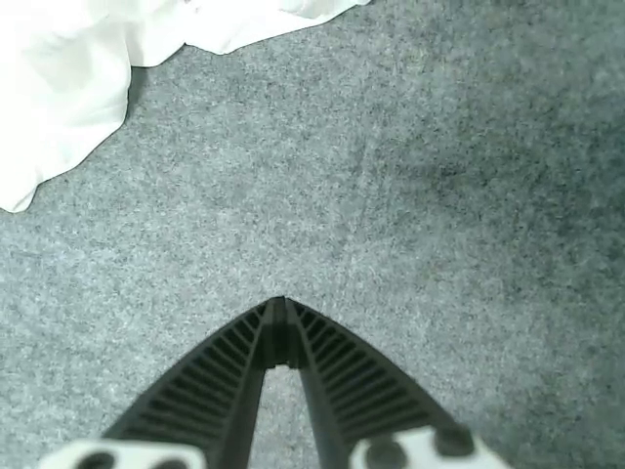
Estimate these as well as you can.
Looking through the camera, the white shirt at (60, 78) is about 18.7 cm away.
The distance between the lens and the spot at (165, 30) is 20.4 cm.
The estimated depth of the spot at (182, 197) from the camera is 22.3 cm.
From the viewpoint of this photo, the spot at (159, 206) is 22.5 cm away.
